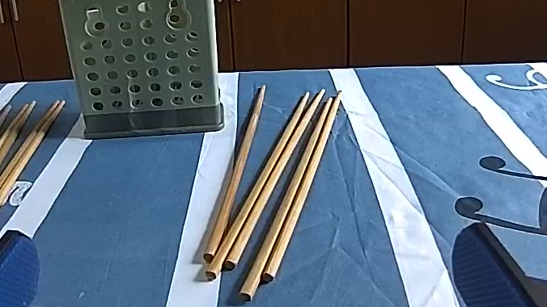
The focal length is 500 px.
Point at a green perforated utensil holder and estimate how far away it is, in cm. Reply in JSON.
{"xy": [142, 32], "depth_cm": 40.2}
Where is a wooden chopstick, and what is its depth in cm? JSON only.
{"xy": [236, 225], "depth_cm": 30.6}
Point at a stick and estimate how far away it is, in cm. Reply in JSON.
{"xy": [245, 145], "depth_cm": 40.3}
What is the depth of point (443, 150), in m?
0.388
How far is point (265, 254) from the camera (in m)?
0.278
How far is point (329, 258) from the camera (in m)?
0.280
